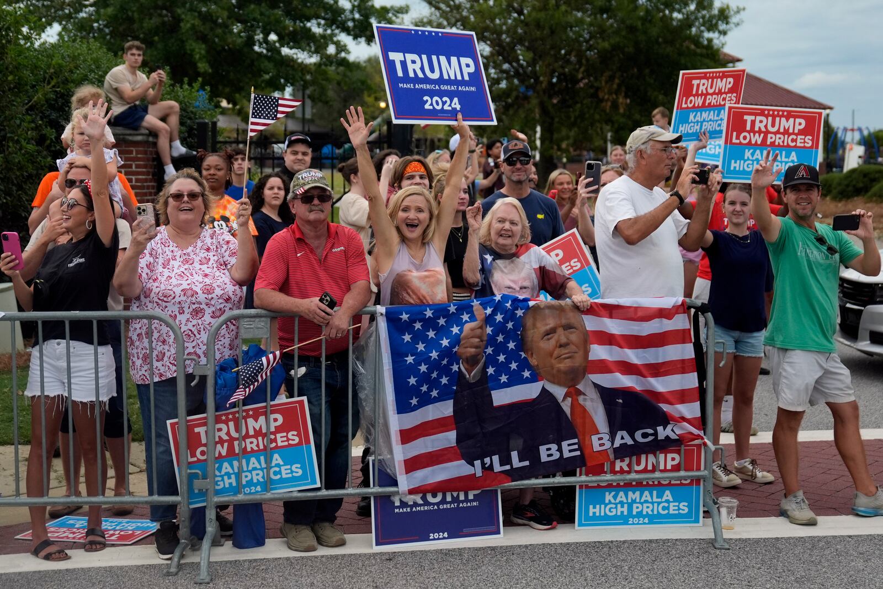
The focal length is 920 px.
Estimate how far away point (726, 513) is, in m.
5.344
